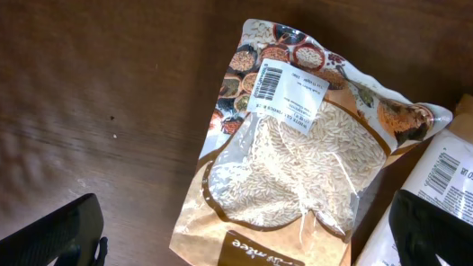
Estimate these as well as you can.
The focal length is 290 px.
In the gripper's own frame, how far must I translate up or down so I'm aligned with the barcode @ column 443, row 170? down by 1.8in
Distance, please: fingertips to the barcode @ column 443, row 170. 6.1in
